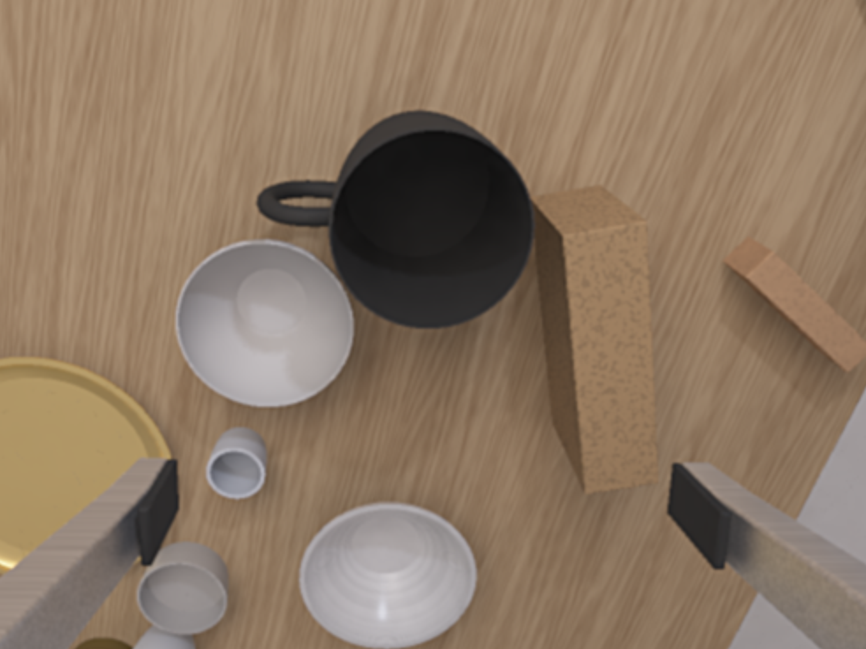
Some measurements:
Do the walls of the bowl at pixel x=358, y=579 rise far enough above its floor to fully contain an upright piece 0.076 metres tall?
no
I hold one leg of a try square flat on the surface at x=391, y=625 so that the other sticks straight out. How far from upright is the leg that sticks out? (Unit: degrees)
55°
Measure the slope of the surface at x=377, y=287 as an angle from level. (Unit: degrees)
88°
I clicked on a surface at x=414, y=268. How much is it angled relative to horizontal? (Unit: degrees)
84°
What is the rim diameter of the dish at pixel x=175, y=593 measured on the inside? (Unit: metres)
0.058 metres
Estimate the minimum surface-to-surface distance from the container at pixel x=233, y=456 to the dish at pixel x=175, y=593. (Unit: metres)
0.062 metres
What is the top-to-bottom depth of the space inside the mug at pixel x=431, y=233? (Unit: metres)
0.104 metres
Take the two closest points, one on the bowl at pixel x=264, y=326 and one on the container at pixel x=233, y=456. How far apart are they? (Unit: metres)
0.040 metres
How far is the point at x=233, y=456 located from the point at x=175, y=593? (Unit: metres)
0.119 metres
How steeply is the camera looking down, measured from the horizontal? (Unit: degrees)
69°
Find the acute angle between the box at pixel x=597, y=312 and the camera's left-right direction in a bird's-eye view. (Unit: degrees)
82°
